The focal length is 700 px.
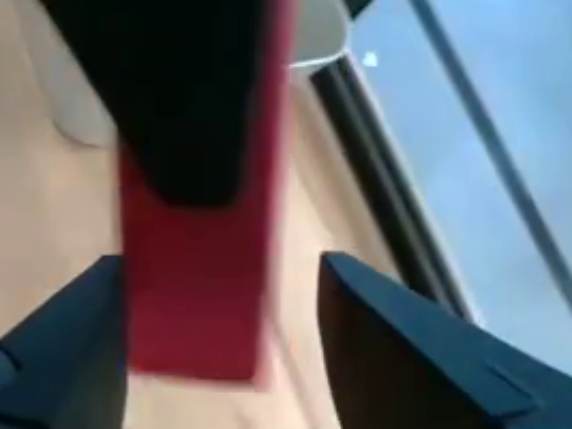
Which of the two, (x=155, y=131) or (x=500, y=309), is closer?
(x=155, y=131)

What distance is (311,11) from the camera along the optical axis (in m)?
0.352

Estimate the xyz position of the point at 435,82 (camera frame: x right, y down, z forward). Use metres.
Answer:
(0.375, -0.340, 1.850)

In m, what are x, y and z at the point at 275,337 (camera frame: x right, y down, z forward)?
(-0.007, 0.062, 0.364)

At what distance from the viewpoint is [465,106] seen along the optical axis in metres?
1.880

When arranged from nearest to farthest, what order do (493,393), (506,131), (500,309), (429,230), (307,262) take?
(493,393) < (307,262) < (429,230) < (500,309) < (506,131)

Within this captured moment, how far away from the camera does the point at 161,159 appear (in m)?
0.090

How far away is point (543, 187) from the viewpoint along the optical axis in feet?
6.317

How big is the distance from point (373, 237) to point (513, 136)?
1618 millimetres

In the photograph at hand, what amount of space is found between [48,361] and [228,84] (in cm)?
3.7

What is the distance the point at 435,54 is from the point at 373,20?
0.203 m

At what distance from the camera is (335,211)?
0.415m

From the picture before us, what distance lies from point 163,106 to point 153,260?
3.0 cm

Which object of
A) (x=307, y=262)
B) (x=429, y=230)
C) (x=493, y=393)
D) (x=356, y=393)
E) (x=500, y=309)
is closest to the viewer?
(x=493, y=393)

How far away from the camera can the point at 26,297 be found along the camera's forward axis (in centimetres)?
29.9

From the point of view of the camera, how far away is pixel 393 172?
16.71 inches

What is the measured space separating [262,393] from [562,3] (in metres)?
2.278

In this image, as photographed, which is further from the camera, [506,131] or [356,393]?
[506,131]

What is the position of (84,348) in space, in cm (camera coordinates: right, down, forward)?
(-2.2, 1.4, 7.3)

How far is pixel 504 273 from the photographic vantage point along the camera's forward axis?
1.732 meters

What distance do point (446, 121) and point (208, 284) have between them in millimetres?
1778

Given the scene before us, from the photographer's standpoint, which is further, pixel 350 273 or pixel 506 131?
pixel 506 131

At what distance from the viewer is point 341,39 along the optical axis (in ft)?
1.121
